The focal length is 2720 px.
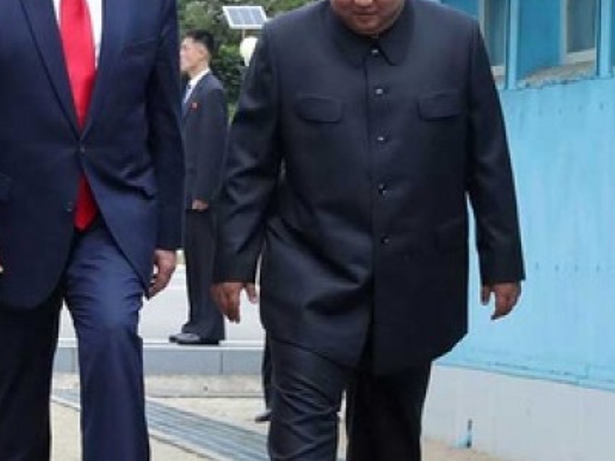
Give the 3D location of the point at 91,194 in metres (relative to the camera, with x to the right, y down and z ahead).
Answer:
(-0.49, -0.08, 6.10)

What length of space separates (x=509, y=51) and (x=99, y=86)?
5.96m

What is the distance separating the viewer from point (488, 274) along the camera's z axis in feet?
21.0

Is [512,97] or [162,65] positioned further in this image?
[512,97]

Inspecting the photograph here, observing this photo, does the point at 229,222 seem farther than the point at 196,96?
No

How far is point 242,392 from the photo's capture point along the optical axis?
49.4 feet

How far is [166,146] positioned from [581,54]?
5.44m

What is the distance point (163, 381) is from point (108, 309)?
901cm

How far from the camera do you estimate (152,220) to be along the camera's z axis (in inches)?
244

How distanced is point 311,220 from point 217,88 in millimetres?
9308

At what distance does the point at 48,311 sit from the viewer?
20.5 ft

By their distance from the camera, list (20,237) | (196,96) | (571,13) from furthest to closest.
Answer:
(196,96)
(571,13)
(20,237)

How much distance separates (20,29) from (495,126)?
114 centimetres

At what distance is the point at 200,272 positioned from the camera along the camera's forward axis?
636 inches

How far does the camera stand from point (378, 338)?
6260 millimetres

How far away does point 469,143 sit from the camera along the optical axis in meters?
6.40

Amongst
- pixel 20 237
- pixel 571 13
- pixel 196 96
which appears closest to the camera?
pixel 20 237

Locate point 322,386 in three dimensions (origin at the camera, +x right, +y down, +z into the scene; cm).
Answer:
(3, 36, 623)

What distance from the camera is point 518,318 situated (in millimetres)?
11426

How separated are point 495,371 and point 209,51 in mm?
4583

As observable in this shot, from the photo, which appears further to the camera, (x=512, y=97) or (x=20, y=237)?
(x=512, y=97)

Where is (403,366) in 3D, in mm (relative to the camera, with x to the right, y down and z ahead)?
(222, 315, 6317)

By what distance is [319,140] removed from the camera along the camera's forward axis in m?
6.25
